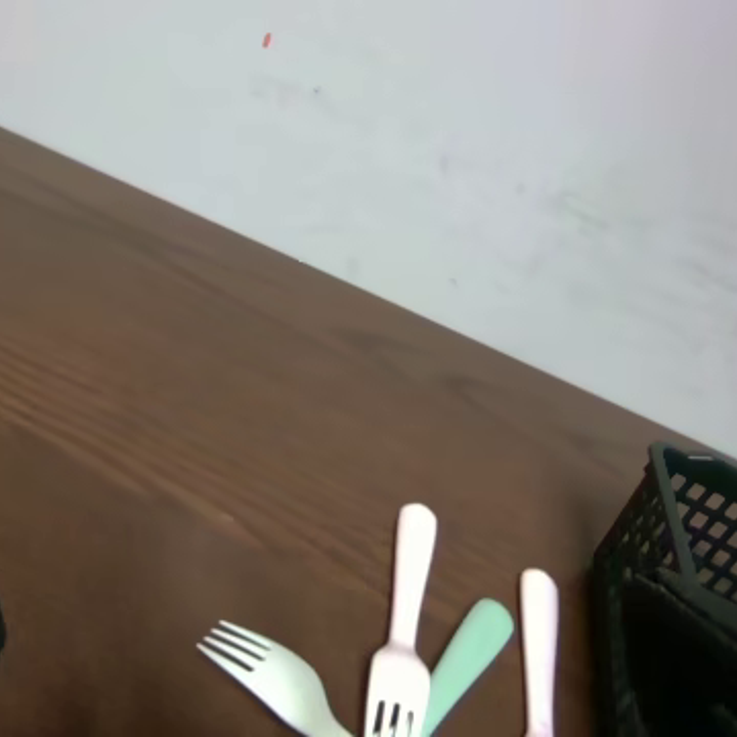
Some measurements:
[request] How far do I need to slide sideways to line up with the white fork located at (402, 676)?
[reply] 0.045 m right
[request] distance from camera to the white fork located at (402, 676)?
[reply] Roughly 0.300 m
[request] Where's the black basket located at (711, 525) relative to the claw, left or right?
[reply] Right
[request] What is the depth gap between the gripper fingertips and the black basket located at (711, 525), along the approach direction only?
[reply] Roughly 0.231 m
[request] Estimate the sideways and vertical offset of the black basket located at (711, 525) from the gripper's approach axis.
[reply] 0.234 m right / 0.175 m down
